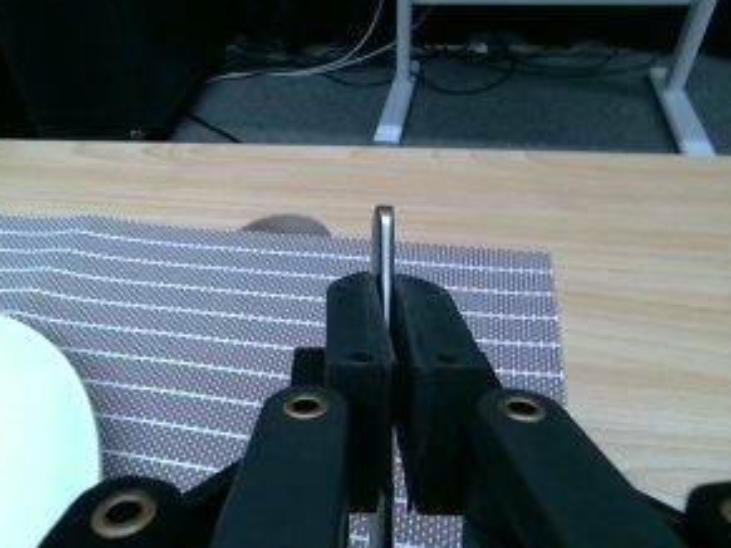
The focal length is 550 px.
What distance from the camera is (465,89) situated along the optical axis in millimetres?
1620

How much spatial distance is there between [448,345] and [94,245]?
0.734 feet

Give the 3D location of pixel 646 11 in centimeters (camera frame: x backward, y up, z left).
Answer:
(-164.3, 76.5, -81.8)

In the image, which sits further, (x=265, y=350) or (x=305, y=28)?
(x=305, y=28)

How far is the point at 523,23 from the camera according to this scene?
1.77 meters

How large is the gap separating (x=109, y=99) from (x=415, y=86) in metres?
0.86

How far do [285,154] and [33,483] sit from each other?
199 millimetres

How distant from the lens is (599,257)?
0.23m

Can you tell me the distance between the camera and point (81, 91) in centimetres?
132.2

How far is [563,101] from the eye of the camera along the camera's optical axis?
154.5cm

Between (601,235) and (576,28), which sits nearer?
(601,235)

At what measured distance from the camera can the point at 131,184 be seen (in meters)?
0.29

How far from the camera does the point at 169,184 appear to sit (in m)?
0.29

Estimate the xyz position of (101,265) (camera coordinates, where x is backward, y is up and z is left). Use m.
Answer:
(-0.242, 0.004, 0.120)

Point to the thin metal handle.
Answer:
(383, 250)

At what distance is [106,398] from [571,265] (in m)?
0.19

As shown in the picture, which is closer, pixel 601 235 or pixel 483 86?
pixel 601 235

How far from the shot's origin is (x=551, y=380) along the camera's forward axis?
0.19 m
